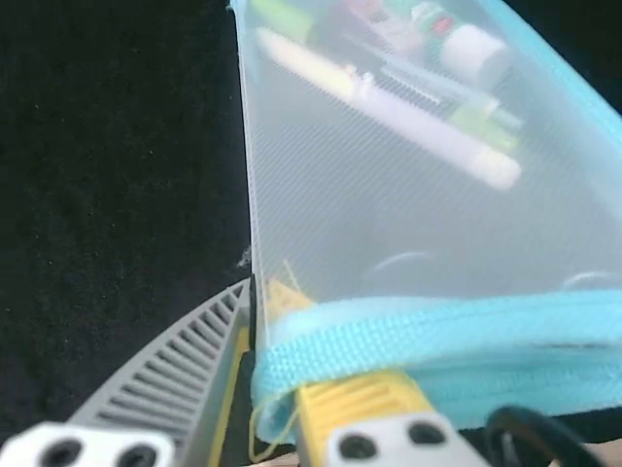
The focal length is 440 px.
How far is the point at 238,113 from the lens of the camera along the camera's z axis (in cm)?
24.0

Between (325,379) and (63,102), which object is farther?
(63,102)

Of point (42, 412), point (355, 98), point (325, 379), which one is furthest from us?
point (42, 412)

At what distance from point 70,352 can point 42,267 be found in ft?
0.17

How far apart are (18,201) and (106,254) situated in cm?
5.5

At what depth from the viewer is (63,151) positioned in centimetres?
24.1

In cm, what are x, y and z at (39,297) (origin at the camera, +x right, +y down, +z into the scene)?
(-14.9, 4.0, 25.4)

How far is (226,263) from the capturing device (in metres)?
0.25

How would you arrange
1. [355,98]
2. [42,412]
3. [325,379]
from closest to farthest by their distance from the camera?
[325,379] < [355,98] < [42,412]

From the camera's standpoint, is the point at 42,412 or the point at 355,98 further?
the point at 42,412

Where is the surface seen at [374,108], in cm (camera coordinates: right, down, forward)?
(3.5, -5.5, 20.7)

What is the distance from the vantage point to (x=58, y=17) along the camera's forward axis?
0.23 meters

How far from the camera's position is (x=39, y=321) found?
256mm

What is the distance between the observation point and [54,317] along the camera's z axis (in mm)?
255

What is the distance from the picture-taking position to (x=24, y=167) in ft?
0.80

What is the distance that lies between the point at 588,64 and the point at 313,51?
153 millimetres

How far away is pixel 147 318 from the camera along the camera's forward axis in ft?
0.84

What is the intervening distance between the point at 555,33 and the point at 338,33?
121 mm

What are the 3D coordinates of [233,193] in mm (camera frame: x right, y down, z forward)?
(-37, -19, 247)

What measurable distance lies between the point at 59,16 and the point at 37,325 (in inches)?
6.70

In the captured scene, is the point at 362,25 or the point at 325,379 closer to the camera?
the point at 325,379

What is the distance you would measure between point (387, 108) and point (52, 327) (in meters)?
0.22

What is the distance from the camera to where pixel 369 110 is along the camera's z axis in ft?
0.68
